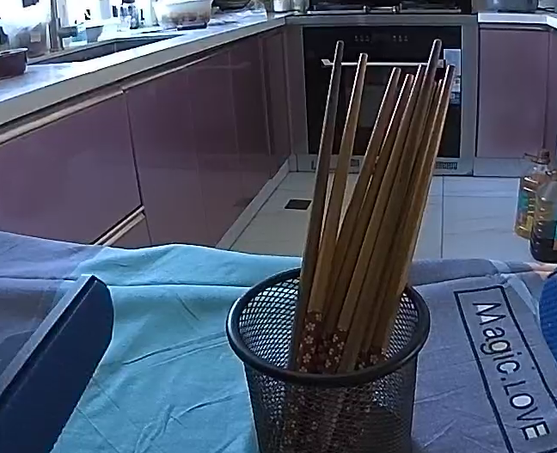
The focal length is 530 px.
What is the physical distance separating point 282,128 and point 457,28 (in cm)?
96.9

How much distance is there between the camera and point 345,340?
0.806 feet

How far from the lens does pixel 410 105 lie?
25.8cm

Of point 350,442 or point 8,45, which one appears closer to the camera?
point 350,442

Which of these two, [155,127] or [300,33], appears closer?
[155,127]

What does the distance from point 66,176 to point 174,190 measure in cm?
51.5

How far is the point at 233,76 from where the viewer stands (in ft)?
6.19

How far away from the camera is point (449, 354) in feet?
1.09

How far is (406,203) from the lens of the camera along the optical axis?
0.817 feet

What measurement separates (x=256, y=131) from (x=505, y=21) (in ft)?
3.97

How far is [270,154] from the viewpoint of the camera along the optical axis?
2.42 metres

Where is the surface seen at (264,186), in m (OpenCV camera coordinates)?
(-0.064, -0.177, 2.384)

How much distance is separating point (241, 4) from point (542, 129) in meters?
1.70

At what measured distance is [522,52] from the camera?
6.904ft

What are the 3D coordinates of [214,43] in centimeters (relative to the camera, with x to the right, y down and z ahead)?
(-21.8, -59.6, 165.9)

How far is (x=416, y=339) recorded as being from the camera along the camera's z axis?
21.2 cm

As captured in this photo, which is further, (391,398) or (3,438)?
(391,398)

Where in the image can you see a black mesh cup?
(331, 398)
